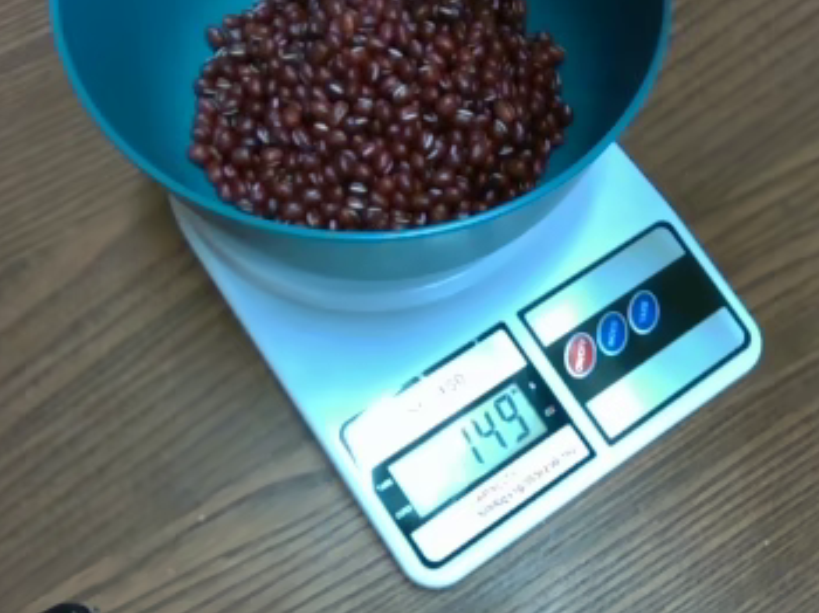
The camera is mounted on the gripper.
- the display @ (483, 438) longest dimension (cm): 5.1
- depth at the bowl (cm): 22.6
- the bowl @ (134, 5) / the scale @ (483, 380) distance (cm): 15.7
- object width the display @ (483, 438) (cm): 2.1
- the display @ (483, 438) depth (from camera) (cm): 25.3
